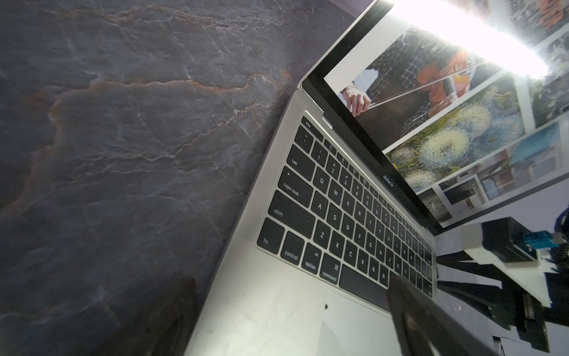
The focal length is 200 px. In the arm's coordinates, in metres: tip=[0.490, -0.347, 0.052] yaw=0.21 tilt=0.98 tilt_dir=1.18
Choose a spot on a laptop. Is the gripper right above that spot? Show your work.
Laptop: pixel (336, 226)
Where the gripper would land: (257, 280)
Offset right in the picture ~ 0.074 m
Offset up in the picture ~ 0.030 m
Picture right, in the arm's axes = (cos(yaw), sin(yaw)) = (cos(0.21), sin(0.21)) = (0.978, 0.208)
Picture up, in the arm's axes = (-sin(yaw), cos(yaw)) = (-0.208, 0.978)
Move = offset right * picture right + offset up * picture up = 0.074 * (0.978, 0.208) + 0.030 * (-0.208, 0.978) = (0.066, 0.045) m
Goal = tip + move = (0.490, -0.347) + (0.066, 0.045) = (0.556, -0.302) m
Length of the move = sqrt(0.066**2 + 0.045**2) = 0.080 m
Lined up (within 0.02 m)? 0.080 >= 0.02, so no
